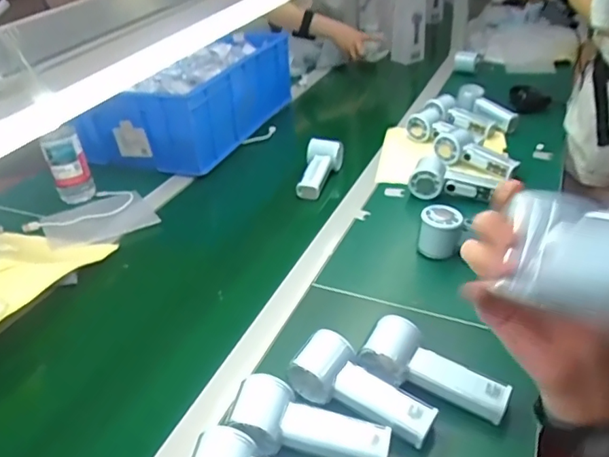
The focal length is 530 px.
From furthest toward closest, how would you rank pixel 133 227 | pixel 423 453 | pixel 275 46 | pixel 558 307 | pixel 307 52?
pixel 307 52
pixel 275 46
pixel 133 227
pixel 423 453
pixel 558 307

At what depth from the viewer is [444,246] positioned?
2.447ft

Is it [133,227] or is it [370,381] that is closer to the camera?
[370,381]

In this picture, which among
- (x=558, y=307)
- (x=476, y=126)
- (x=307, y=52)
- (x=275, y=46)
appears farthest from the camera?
(x=307, y=52)

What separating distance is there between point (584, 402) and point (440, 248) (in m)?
0.435

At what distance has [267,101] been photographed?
4.200ft

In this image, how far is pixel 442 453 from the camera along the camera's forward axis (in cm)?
51.0

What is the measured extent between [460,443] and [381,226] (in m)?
0.496

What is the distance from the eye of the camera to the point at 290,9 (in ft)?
5.384

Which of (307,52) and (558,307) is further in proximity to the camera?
(307,52)

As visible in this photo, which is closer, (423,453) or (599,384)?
(599,384)

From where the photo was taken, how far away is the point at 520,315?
12.02 inches

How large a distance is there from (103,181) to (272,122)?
41.3 centimetres

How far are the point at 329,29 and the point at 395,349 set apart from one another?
4.163 feet

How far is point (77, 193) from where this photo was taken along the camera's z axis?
0.974 m

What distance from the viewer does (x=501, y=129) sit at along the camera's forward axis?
109.3 centimetres

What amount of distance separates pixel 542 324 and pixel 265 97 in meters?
1.067

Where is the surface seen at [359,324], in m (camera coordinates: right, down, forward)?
(0.073, 0.128, 0.709)

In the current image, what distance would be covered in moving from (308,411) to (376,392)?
7.4 centimetres

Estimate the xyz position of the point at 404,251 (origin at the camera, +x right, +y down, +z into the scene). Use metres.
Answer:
(0.181, 0.041, 0.959)

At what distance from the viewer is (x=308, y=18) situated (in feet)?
5.268

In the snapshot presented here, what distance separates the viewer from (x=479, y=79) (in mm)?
1545

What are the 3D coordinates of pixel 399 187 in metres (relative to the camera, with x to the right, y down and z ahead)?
(0.168, -0.072, 0.936)
